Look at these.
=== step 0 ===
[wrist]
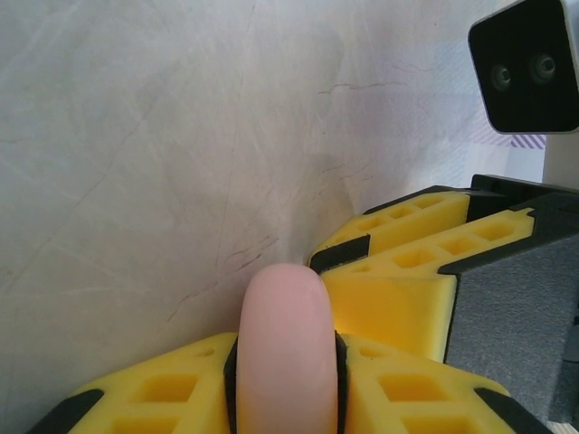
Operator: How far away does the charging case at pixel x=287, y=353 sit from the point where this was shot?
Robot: ~64 mm
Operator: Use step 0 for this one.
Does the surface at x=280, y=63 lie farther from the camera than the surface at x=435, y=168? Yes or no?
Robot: No
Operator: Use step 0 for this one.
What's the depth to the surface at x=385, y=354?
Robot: ~74 mm
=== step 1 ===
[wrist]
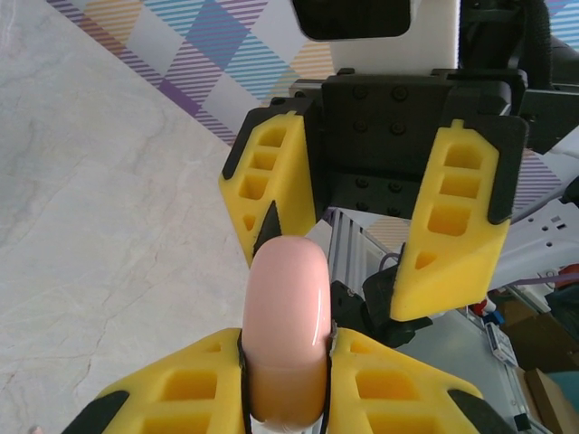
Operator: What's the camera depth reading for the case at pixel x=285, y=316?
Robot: ~73 mm
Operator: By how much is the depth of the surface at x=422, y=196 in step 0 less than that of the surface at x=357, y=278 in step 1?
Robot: 529 mm
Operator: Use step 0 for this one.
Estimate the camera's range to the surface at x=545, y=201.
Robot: ~107 mm
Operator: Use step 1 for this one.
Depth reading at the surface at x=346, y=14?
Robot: ~127 mm
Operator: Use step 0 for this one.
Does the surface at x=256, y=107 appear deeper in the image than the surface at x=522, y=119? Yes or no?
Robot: No
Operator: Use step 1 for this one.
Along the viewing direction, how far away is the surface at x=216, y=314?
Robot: ~425 mm
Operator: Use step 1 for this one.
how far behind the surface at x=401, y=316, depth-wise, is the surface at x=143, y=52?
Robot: ~572 mm
